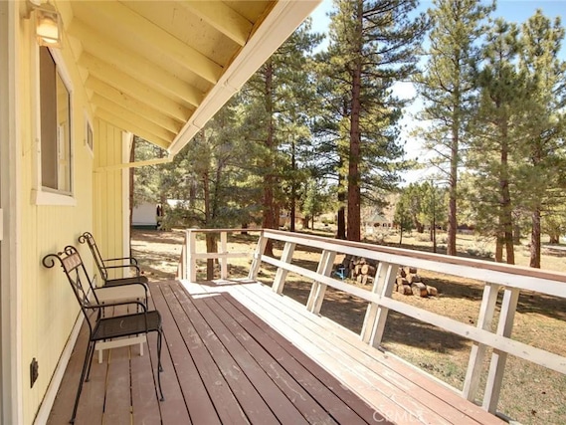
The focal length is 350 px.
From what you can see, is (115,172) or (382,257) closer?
(382,257)

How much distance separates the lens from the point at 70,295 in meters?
2.93

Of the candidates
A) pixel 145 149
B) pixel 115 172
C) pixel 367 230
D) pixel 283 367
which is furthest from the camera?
pixel 367 230

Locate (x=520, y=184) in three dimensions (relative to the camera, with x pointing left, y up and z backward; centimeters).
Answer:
(-703, 82, -1056)

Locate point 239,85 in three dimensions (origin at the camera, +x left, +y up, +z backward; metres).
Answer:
(0.31, 0.90, -2.50)

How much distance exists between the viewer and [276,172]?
480 inches

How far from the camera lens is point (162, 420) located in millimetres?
1940

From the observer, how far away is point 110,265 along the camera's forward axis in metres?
5.48

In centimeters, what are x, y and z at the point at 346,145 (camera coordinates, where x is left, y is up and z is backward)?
(-236, 247, -1316)

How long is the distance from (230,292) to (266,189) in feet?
25.0

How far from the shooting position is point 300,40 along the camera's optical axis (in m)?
12.0

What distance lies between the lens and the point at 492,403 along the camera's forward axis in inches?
79.3

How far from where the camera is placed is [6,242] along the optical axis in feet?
4.46

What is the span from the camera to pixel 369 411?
2.04 m

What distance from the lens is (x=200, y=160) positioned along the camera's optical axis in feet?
32.9

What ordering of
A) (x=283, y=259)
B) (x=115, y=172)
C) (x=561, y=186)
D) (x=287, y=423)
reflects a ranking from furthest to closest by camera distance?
(x=561, y=186)
(x=115, y=172)
(x=283, y=259)
(x=287, y=423)

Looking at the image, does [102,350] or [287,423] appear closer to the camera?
[287,423]

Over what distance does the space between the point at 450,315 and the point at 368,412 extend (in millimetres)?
7725

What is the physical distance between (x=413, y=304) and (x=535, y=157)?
611cm

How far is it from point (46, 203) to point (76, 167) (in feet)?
4.78

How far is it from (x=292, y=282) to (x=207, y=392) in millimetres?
9410

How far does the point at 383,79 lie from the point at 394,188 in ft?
13.3

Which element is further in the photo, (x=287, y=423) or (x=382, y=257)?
(x=382, y=257)
